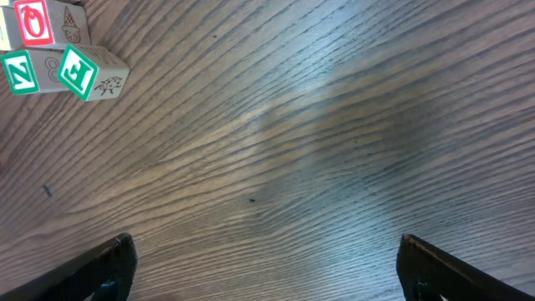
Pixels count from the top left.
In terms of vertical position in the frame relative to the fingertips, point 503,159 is further up.
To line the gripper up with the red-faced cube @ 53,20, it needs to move 14.7 cm left.
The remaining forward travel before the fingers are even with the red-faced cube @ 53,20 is 13.3 cm.
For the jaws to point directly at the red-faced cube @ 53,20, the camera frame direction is up.
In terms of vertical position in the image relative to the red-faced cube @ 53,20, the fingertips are further down.
